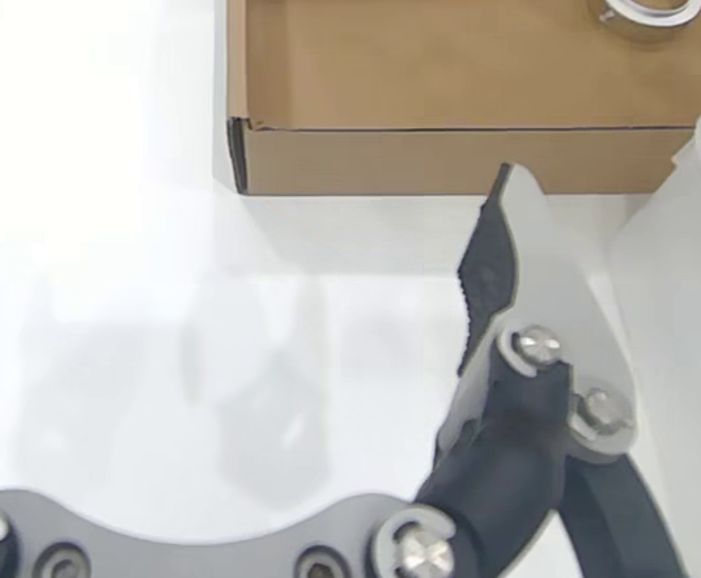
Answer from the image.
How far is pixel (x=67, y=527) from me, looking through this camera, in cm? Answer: 6.6 centimetres
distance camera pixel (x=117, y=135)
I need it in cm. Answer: 28.3 centimetres
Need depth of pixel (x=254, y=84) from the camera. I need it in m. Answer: 0.297 metres
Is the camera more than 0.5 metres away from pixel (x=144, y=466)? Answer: No
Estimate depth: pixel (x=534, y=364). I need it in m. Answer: 0.095 metres
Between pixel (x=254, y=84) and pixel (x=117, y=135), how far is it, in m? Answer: 0.072 metres
